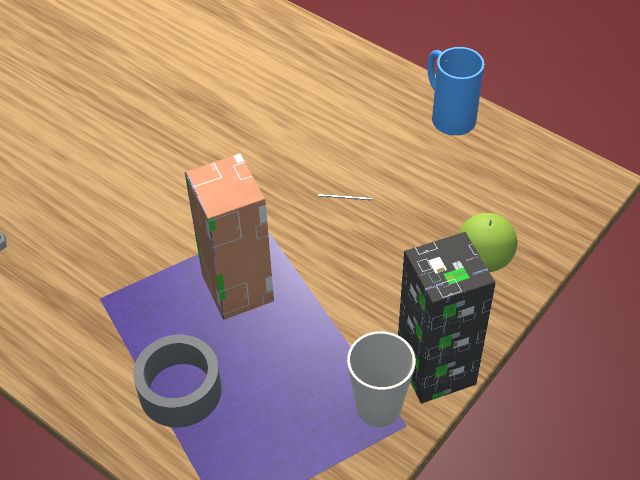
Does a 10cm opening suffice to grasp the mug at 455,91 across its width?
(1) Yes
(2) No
(1)
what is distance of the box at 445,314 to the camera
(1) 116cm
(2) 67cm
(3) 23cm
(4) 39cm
(1)
